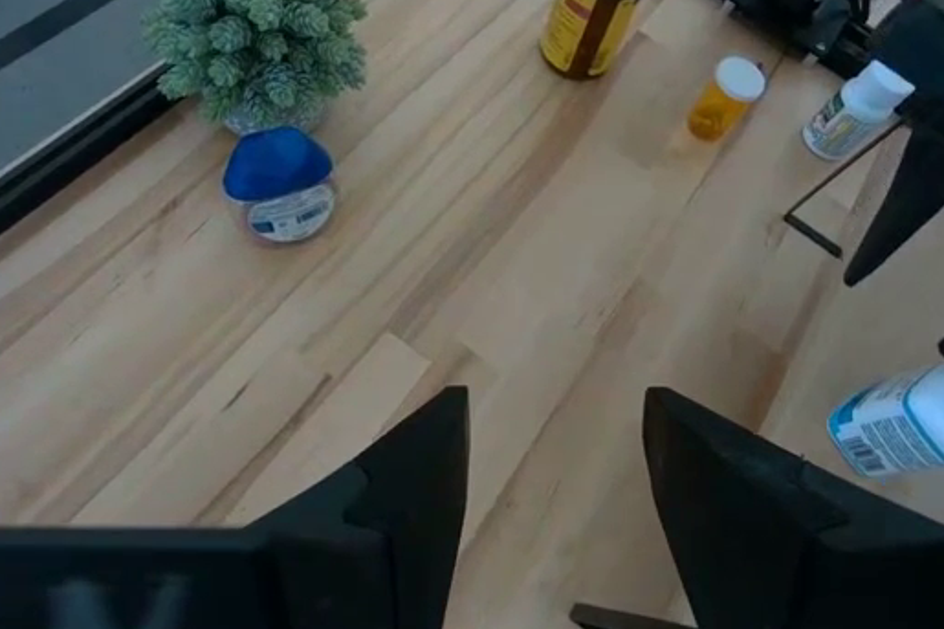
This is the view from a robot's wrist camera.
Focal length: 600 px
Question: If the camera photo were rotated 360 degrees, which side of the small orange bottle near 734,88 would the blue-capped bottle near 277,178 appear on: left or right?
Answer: Left

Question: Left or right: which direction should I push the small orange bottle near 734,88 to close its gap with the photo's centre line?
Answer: Left

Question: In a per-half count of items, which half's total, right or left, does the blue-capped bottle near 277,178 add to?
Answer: Left

